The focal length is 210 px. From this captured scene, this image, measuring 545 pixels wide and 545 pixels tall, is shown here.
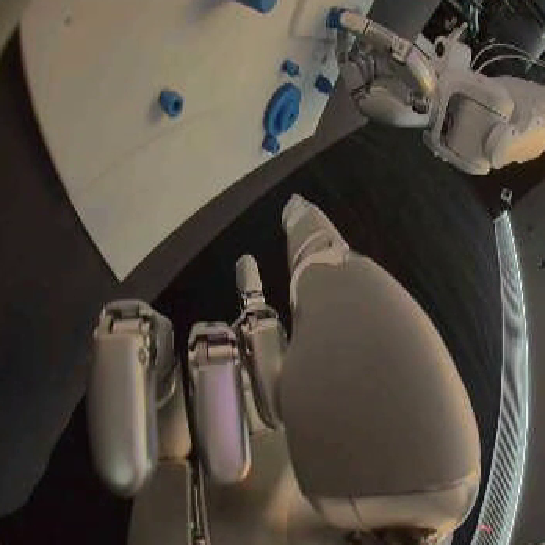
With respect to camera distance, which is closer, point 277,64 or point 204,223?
point 277,64

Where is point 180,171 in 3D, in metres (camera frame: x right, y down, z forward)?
(-0.089, -0.078, 0.189)

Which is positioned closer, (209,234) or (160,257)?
(160,257)

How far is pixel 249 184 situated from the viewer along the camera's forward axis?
34.8cm

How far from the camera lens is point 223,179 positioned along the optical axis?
0.264 metres

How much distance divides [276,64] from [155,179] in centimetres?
15.2

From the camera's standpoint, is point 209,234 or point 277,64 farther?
point 209,234

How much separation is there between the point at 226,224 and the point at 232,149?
0.453 ft

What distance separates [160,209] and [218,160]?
0.256ft

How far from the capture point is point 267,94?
0.215 meters

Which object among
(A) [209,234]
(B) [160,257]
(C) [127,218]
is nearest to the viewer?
(C) [127,218]

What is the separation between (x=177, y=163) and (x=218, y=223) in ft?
0.536

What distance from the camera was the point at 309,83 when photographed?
0.853 ft

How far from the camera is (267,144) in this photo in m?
0.277

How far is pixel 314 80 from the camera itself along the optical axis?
26.3 centimetres

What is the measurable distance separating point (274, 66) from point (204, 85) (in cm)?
9.1

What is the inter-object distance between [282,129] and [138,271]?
229 mm

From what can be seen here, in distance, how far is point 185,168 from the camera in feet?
0.632

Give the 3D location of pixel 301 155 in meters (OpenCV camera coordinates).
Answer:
(0.059, -0.207, 0.442)

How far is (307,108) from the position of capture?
1.021 ft

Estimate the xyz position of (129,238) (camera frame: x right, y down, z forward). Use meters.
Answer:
(-0.136, -0.028, 0.179)

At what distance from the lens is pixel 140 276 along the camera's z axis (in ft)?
0.784

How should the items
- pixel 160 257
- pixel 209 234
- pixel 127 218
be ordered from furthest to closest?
pixel 209 234 → pixel 160 257 → pixel 127 218
